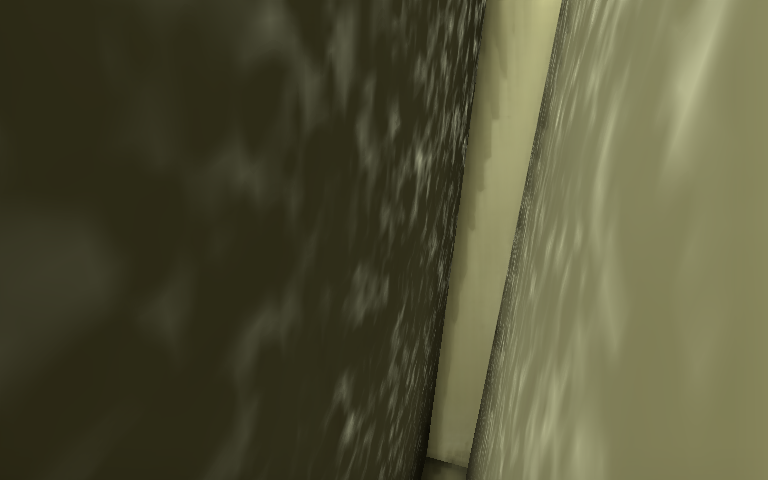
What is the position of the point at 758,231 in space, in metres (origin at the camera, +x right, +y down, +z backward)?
(0.047, -0.001, -0.062)

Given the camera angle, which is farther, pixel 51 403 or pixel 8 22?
pixel 51 403

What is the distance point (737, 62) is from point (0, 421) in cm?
14.8

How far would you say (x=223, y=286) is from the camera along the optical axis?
0.565 feet

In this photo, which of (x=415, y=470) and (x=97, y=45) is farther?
(x=415, y=470)

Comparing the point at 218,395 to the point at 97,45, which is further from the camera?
the point at 218,395

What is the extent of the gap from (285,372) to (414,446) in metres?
0.85

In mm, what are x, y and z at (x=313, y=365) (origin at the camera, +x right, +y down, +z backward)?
(-40, 72, -284)

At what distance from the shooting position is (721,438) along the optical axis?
0.06 metres

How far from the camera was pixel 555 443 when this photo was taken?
0.559 feet

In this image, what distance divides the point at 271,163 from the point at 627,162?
12.3 centimetres

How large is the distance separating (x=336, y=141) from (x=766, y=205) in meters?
0.21

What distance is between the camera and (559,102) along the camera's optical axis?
1.454ft

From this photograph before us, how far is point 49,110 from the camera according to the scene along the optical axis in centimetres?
9.7

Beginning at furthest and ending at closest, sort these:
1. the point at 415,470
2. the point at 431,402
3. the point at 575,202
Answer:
the point at 431,402, the point at 415,470, the point at 575,202

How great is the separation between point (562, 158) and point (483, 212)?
2.291 ft

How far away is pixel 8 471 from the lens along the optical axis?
0.336ft

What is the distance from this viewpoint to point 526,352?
328mm

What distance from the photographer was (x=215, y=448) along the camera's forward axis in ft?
0.62

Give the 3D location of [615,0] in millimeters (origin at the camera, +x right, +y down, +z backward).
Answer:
(102, -106, -219)

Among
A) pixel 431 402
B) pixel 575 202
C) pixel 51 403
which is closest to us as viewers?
pixel 51 403

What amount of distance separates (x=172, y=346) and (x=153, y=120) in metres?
0.07

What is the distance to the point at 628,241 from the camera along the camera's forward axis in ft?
0.41
